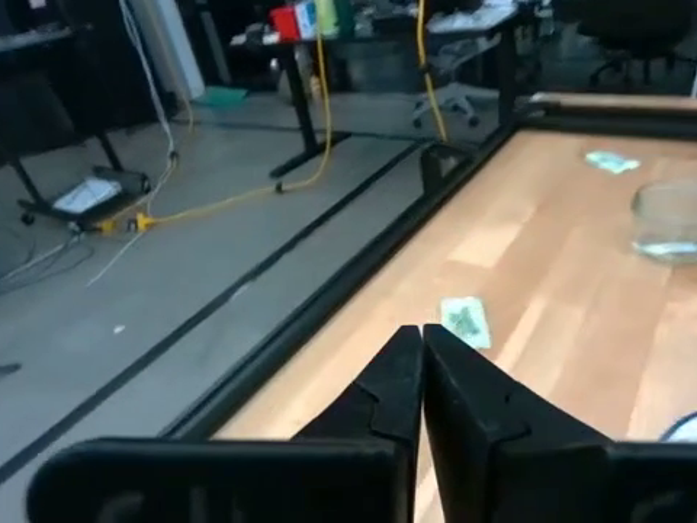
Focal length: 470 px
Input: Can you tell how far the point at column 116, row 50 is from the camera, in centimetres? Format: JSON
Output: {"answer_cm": 410}
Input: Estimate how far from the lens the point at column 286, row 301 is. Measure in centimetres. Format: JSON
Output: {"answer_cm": 195}
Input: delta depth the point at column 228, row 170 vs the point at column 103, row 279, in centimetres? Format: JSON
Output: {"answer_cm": 95}
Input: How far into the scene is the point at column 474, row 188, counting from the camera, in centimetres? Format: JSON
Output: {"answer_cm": 57}
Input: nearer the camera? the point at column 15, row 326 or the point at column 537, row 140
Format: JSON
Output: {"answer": "point at column 537, row 140"}
